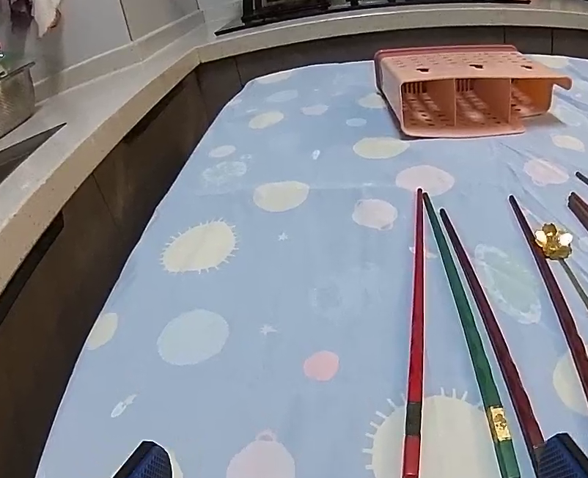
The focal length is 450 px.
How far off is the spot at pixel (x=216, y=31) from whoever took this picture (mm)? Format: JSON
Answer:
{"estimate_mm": 1007}
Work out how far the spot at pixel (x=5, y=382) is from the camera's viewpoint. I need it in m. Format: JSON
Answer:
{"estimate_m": 0.334}
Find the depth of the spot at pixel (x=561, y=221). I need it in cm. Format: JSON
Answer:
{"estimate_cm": 29.5}
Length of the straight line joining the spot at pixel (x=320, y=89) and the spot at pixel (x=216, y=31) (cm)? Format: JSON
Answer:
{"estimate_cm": 53.4}
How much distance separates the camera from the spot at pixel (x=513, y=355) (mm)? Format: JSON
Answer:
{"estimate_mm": 213}
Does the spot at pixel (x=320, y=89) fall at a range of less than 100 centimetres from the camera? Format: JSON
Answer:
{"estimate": true}
